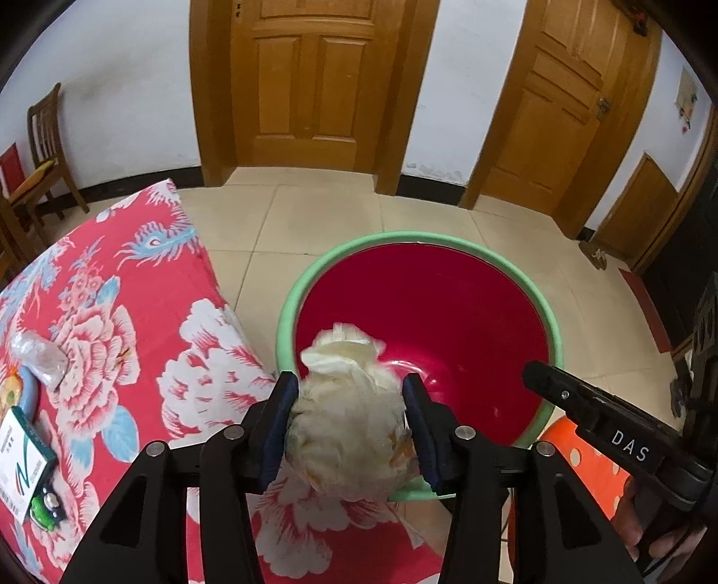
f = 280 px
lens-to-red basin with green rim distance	34.1 centimetres
